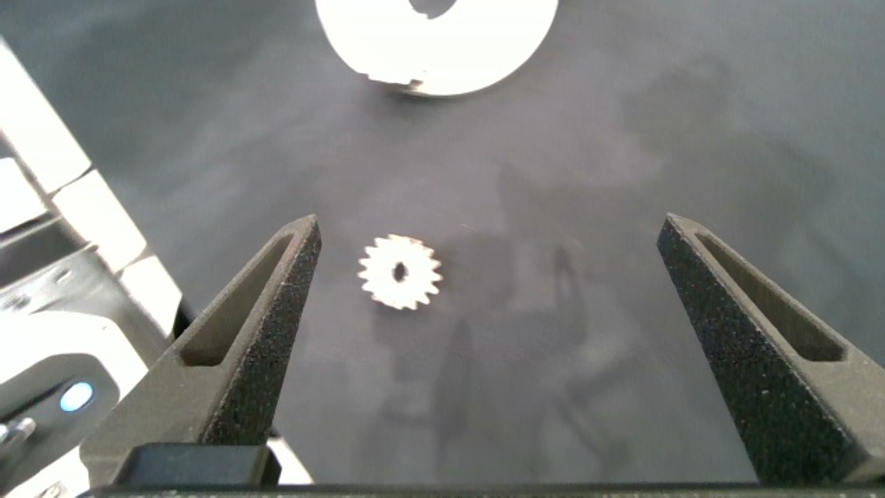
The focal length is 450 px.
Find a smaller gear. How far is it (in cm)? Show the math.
Position in the image: (401, 275)
Opposite edges: (362, 259), (432, 283)
Apparent size = sqrt((432 - 362)^2 + (283 - 259)^2) = 74 px
Actual size: about 4.3 cm
Depth = focal length * actual size / apparent size = 450 * 4.3 / 74 = 26.1 cm
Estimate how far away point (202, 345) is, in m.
0.084
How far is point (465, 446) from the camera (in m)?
0.281
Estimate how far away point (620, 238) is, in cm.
27.0
